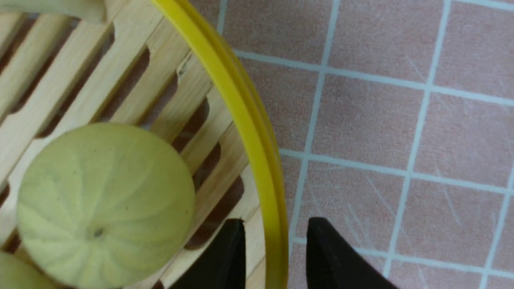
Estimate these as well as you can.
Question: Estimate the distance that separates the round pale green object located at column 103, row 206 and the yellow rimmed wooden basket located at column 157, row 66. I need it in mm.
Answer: 67 mm or so.

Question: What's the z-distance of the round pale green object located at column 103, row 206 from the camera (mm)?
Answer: Maybe 115 mm.

